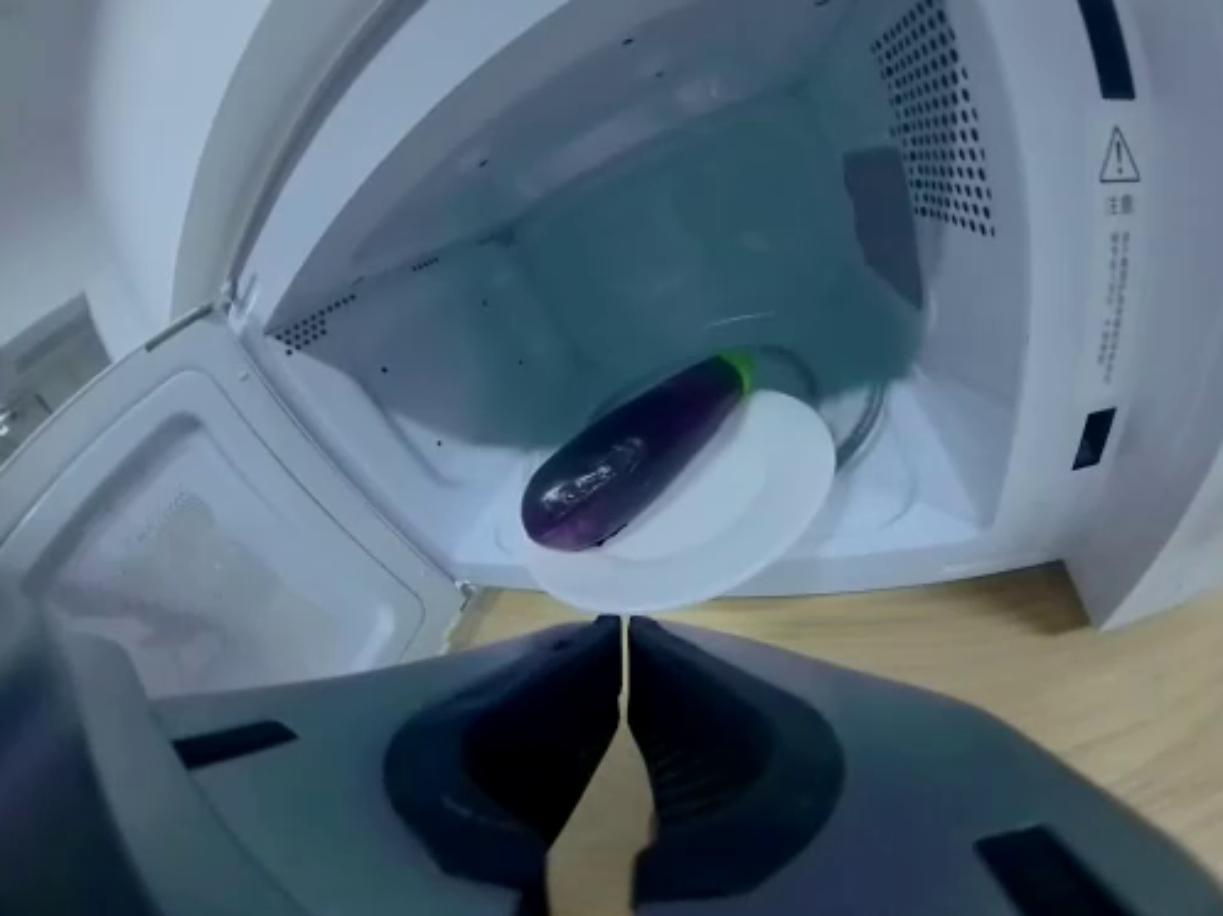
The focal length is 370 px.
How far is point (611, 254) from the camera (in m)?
0.314
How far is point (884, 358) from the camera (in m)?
0.188
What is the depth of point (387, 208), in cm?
11.2
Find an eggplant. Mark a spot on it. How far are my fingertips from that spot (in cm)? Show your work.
Where the fingertips would meet: at (598, 604), depth ≈ 10.7 cm
Eggplant: at (621, 461), depth ≈ 15.8 cm
Ahead = object depth - fingertip depth = 15.8 - 10.7 = 5.1 cm
Right of the fingertips ≈ 0.7 cm
Down from the fingertips ≈ -4.0 cm
Total distance = √(ahead² + right² + down²) = √(5.1² + 0.7² + (-4.0)²) = 6.5 cm
